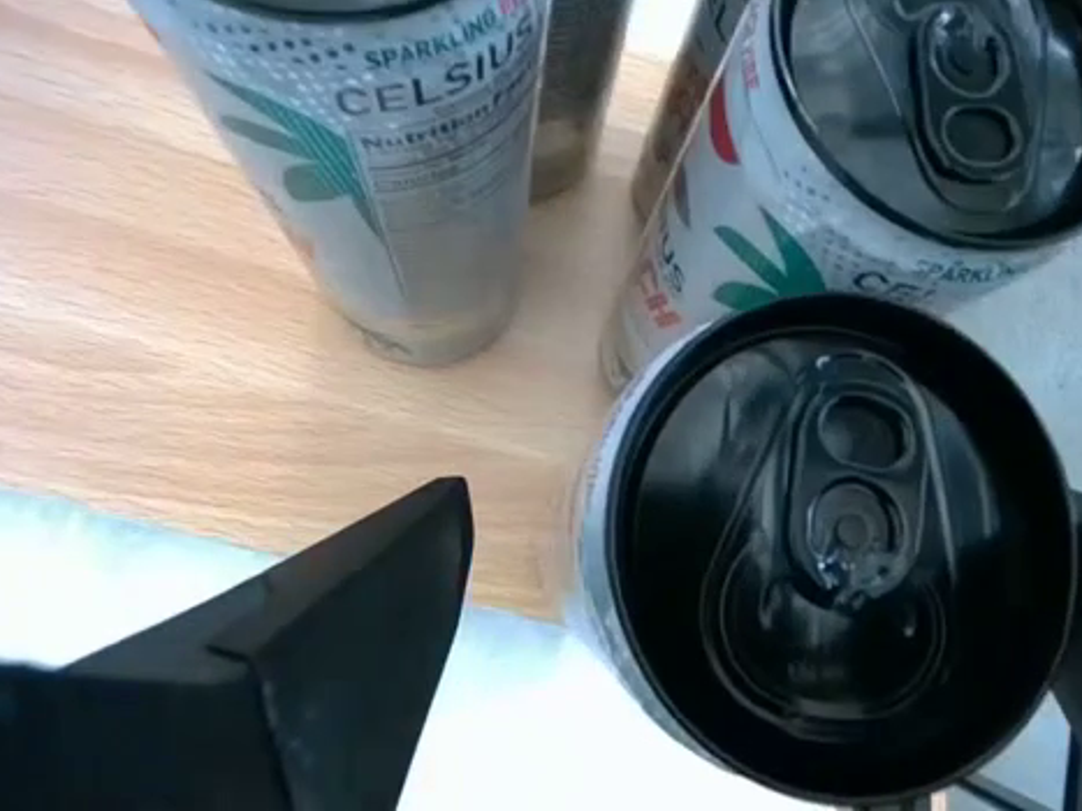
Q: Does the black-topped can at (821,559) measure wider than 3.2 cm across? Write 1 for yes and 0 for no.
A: 1
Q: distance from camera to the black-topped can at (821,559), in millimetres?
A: approx. 86 mm
